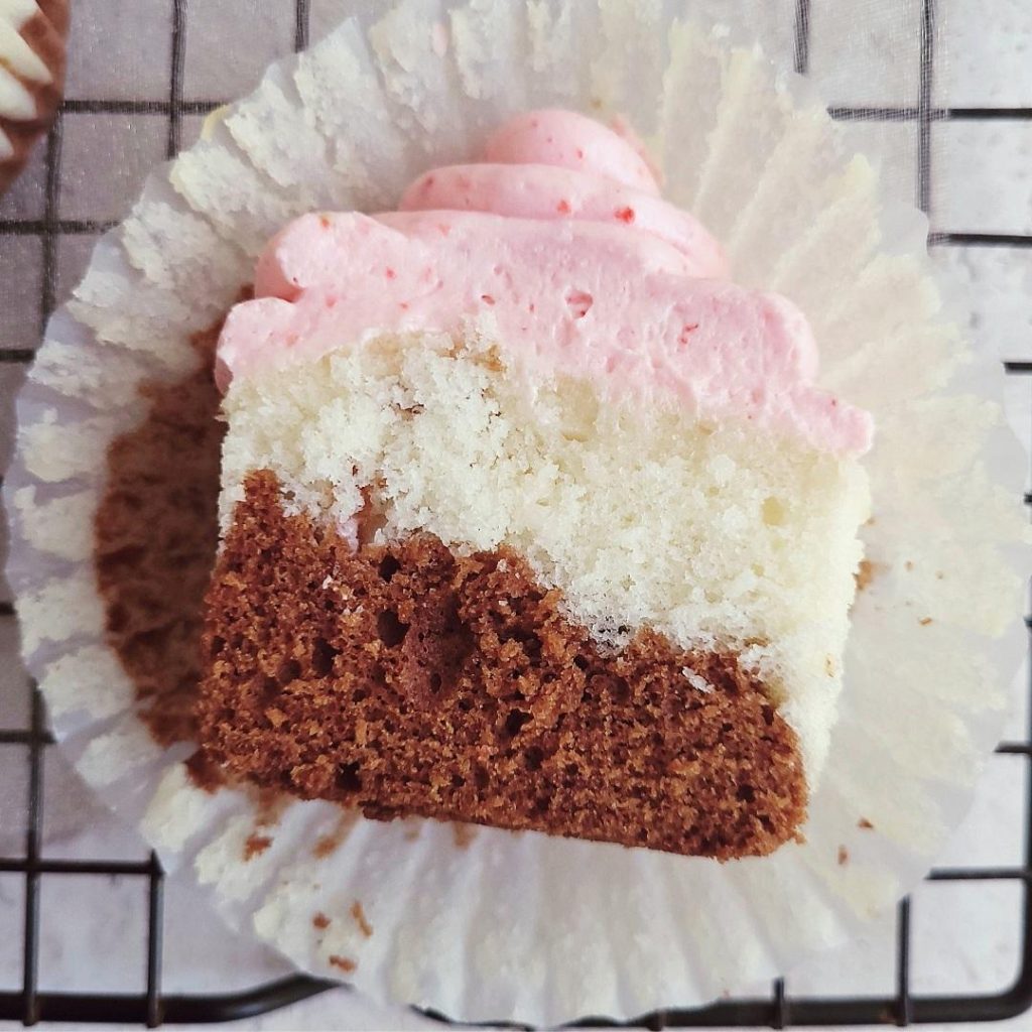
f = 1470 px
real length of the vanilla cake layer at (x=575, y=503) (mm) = 60
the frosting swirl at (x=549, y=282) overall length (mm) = 57
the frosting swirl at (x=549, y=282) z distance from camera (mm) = 135
